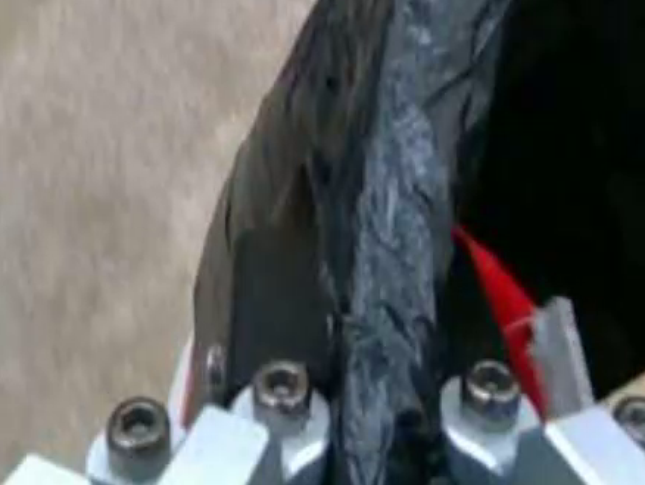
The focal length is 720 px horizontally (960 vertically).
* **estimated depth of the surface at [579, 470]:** 8 centimetres
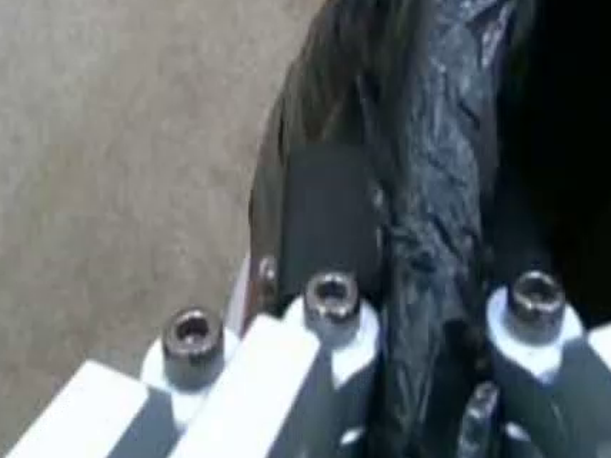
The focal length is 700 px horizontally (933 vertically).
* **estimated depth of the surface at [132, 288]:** 50 centimetres
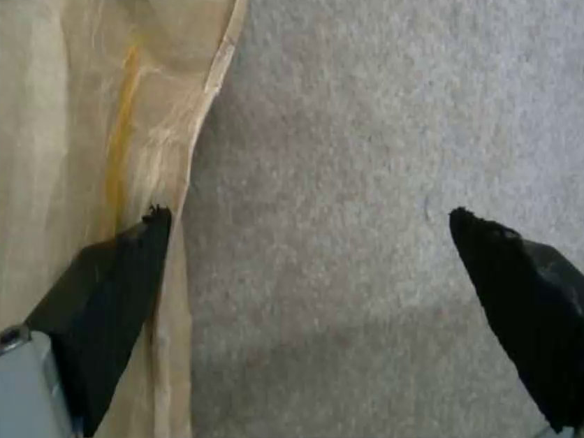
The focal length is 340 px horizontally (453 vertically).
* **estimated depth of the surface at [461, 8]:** 24 centimetres
